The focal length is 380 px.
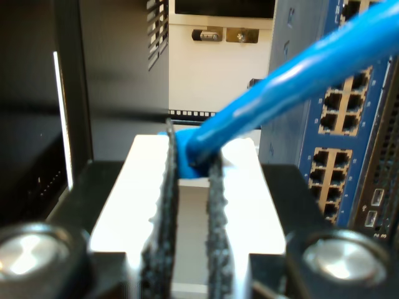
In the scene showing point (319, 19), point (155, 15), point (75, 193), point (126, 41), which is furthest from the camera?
point (155, 15)

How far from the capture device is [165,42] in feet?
1.869

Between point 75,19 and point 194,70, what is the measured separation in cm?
271.0

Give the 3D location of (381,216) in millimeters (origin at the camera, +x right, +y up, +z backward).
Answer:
(133, -51, -286)

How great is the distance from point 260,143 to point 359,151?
229 mm

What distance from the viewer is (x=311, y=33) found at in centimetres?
27.2

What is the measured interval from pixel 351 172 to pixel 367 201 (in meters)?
0.026

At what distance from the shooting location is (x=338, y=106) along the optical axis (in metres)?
0.260

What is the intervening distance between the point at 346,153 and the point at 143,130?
0.833ft

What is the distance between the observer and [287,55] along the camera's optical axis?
356 mm

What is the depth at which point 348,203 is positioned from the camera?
0.951 ft

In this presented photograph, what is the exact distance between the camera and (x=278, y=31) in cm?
41.1

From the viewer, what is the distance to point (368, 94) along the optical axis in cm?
25.3

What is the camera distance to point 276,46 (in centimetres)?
42.3

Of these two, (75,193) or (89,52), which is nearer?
(75,193)

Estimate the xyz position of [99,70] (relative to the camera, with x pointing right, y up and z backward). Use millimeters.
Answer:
(-78, 58, -285)

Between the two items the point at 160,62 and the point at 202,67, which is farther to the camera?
the point at 202,67

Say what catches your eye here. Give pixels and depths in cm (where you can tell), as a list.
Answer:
- blue switch (340, 130): 26.7 cm
- cable (280, 87)
